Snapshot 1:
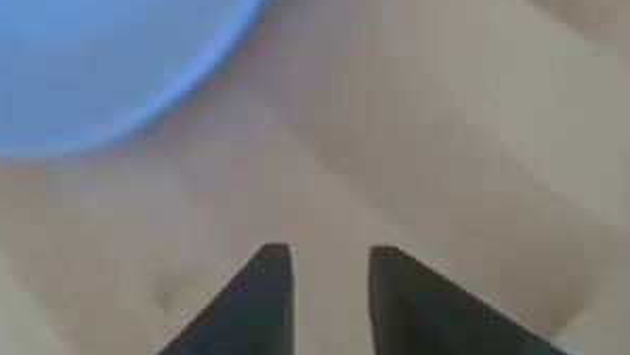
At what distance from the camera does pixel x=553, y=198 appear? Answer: approximately 24.9 cm
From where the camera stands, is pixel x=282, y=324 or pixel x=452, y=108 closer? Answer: pixel x=282, y=324
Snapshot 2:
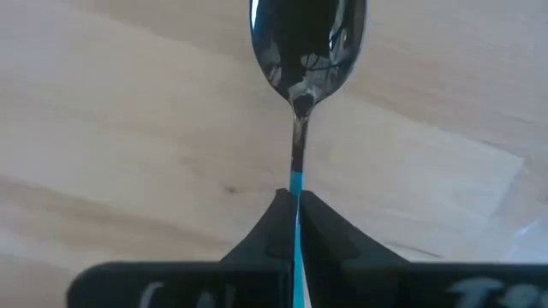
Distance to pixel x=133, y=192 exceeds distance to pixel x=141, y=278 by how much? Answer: approximately 11.0 cm
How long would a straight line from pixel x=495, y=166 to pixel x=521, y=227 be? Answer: approximately 4.6 cm
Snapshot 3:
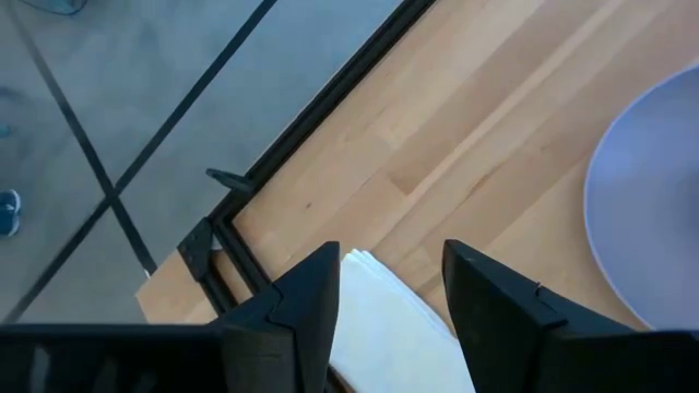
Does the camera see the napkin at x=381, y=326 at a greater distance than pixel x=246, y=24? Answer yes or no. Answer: no
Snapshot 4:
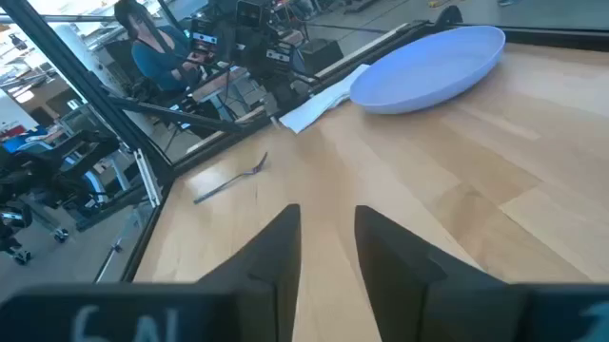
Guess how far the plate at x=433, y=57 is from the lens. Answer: approximately 60.1 cm
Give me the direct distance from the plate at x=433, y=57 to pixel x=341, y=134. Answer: approximately 25.1 cm
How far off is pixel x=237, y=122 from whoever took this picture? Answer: approximately 79.3 cm
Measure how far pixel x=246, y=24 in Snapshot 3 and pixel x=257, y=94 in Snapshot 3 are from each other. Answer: approximately 40.1 cm
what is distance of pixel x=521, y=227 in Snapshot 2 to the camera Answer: approximately 16.5 cm
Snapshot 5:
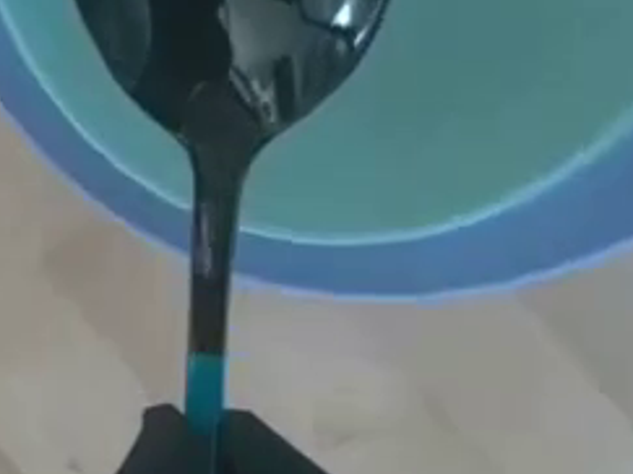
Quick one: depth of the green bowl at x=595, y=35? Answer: approximately 25.0 cm
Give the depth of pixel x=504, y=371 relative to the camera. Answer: approximately 30.8 cm
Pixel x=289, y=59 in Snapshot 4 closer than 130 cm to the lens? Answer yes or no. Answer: yes
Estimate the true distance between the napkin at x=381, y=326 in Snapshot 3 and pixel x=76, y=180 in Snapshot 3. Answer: approximately 232.0 cm
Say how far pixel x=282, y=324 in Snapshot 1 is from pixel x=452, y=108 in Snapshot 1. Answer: approximately 19.8 cm
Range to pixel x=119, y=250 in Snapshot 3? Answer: approximately 179.1 cm
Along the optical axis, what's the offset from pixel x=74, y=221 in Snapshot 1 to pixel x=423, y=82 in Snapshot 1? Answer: approximately -5.2 cm
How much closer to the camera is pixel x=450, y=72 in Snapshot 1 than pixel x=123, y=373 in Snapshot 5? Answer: 7.0 cm
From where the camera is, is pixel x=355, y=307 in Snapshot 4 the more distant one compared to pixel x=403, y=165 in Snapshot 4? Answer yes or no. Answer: no
